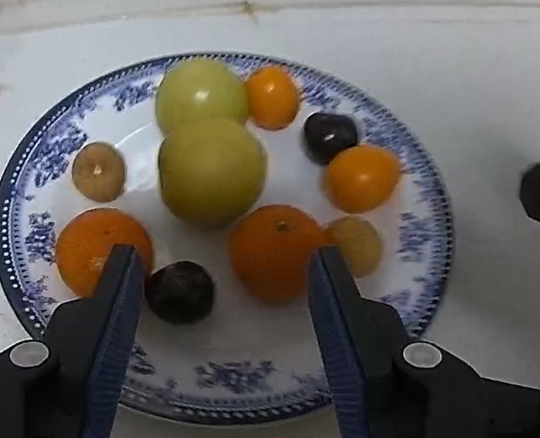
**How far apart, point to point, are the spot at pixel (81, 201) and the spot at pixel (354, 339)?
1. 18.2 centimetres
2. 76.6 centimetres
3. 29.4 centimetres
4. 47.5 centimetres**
1.

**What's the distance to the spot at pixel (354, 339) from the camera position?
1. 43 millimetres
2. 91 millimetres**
2.

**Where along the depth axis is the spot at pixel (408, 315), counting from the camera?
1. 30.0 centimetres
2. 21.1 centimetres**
2.

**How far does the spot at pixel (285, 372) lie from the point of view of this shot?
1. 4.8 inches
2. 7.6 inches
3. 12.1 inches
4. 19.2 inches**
2.

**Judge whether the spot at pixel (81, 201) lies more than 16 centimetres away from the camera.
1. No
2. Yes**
2.

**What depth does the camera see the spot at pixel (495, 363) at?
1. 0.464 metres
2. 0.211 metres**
2.

